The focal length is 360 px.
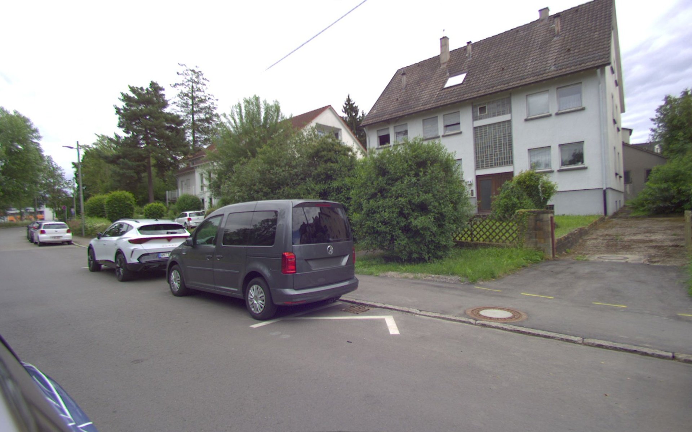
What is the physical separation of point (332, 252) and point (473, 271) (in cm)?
348

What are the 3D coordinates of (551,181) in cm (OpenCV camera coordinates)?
(728, -112, 1243)

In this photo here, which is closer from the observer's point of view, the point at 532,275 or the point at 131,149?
the point at 532,275

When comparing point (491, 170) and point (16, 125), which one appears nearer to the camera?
point (491, 170)

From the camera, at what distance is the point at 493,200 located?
16.8 m

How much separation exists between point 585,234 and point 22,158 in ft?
242

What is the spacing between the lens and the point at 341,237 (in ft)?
18.5

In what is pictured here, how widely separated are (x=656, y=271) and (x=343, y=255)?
6431 mm

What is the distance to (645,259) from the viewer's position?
845cm

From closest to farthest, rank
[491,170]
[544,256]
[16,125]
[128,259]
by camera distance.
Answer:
[128,259] → [544,256] → [491,170] → [16,125]

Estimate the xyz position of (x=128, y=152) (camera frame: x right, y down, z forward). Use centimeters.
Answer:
(-2325, -664, 3933)

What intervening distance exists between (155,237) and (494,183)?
17648 mm

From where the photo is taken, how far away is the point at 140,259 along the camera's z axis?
842 cm

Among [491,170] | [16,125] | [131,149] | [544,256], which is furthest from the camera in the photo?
[16,125]

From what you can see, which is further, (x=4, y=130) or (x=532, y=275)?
(x=4, y=130)

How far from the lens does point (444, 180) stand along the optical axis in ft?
31.4

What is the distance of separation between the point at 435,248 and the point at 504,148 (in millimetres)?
13282

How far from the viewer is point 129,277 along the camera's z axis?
890 centimetres

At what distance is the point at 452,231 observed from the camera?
9.27 meters

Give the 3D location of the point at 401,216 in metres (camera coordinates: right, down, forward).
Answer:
(1.53, 0.05, 9.10)

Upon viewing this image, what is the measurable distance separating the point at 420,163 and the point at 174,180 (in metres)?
54.7

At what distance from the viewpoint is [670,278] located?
257 inches

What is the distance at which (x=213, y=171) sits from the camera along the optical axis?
31.6 meters
